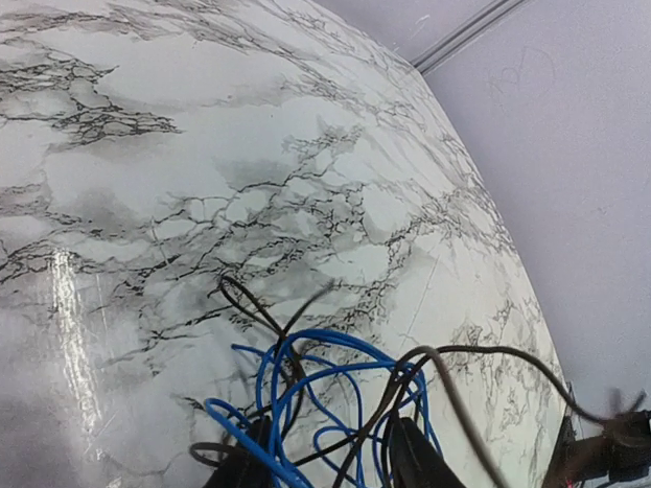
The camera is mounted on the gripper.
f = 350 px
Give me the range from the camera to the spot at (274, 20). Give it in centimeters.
31.4 cm
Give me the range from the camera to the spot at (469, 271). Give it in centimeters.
35.2 cm
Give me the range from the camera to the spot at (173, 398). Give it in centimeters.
11.4 cm
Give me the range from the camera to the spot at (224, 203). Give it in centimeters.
17.3 cm
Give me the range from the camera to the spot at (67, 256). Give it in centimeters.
10.8 cm
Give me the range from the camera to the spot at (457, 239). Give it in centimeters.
36.3 cm
